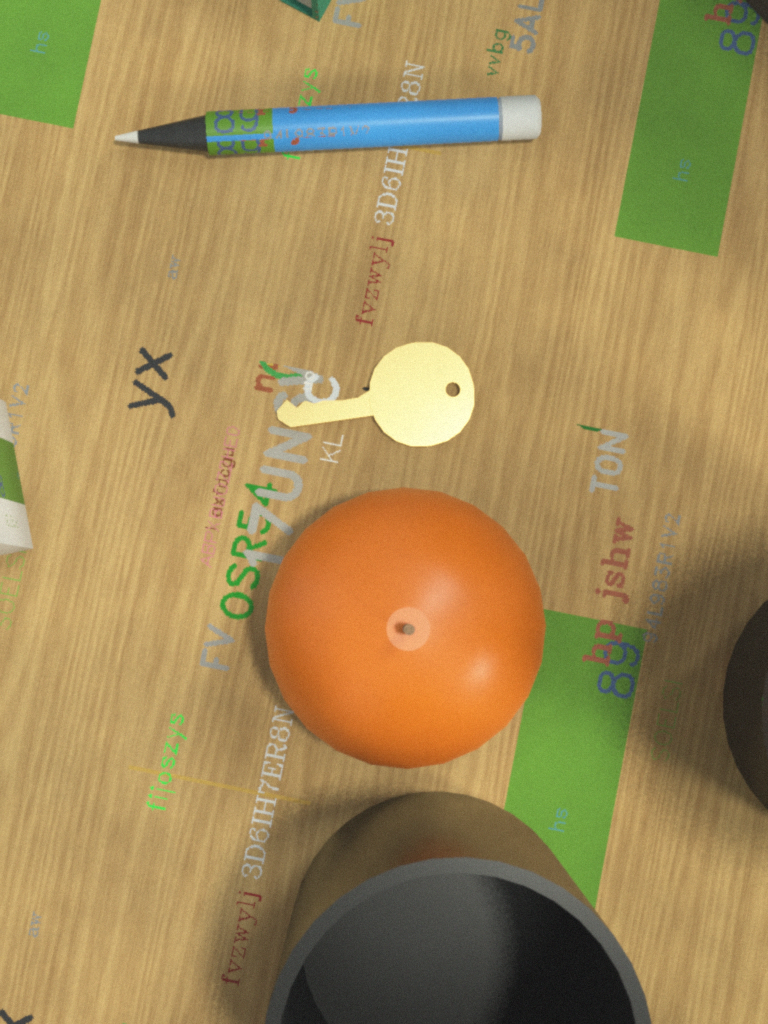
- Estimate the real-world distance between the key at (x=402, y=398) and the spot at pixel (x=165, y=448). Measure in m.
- 0.064 meters
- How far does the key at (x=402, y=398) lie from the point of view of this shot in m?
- 0.397 meters
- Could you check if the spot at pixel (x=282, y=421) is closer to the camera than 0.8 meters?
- yes
